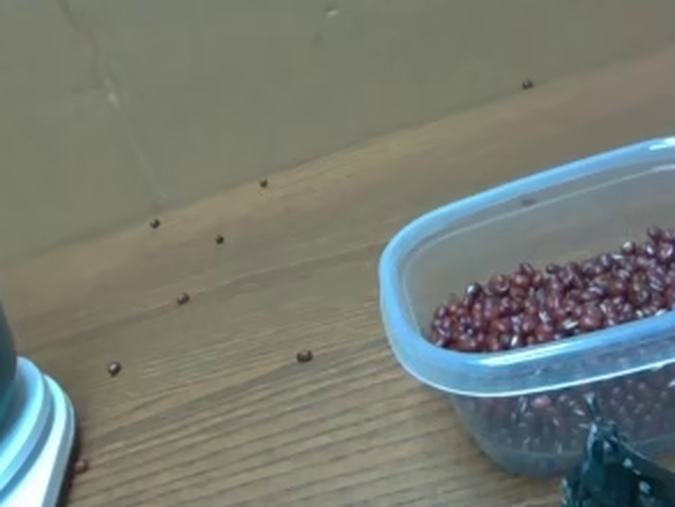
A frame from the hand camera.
1. Distance, point (491, 415) to point (491, 19) in centimetres?
38.5 centimetres
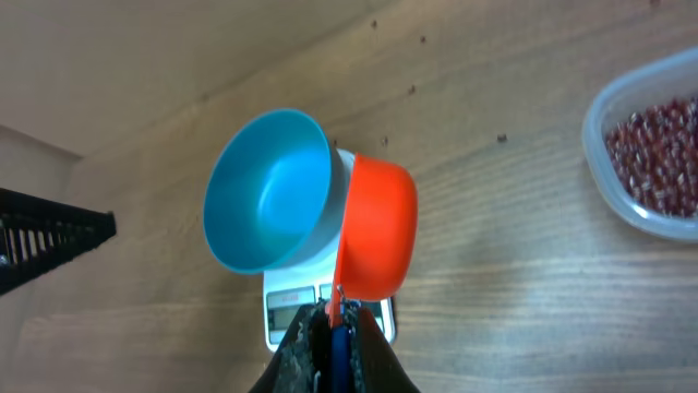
2. Distance, point (656, 88) to point (172, 58) in centimetres?
61.8 centimetres
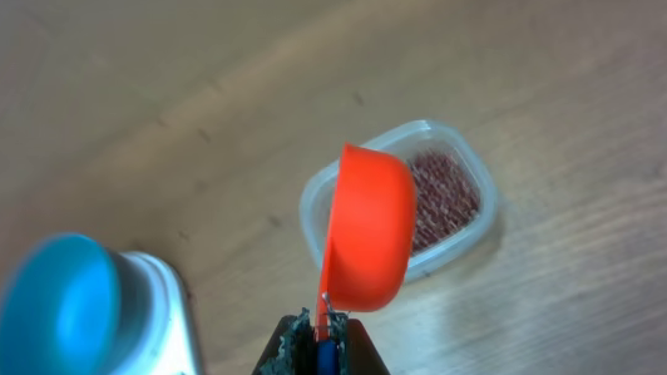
3. Distance, point (280, 265) to point (569, 122) in centimetres?
32.4 centimetres
